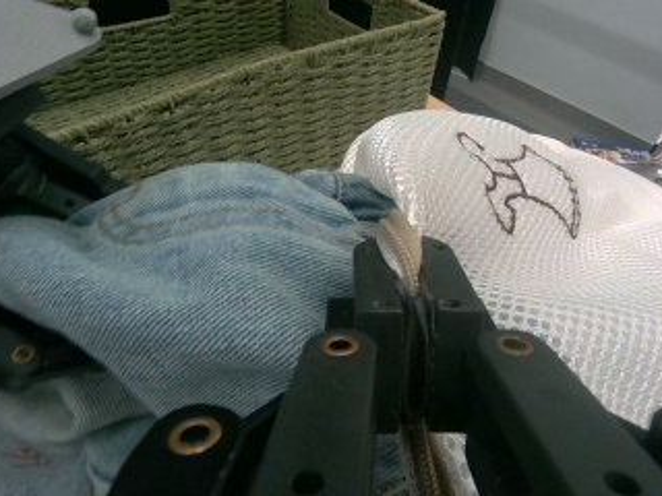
What distance is the jeans at pixel (201, 280) from the camera at? Measure in m. Just the number. -> 0.120
What distance is point (489, 29) from the camera at? Measure in m. Just the number. -> 1.651
What distance is point (609, 58) from the camera at? Measure in m. Just the number. -> 1.375
What distance is point (383, 249) from the camera at? Measure in m. Just the number. -> 0.108
What distance is point (232, 286) from the camera at? Measure in m. Just the number. -> 0.119
What distance is point (406, 331) from the camera at? Measure in m. Just the number. -> 0.085
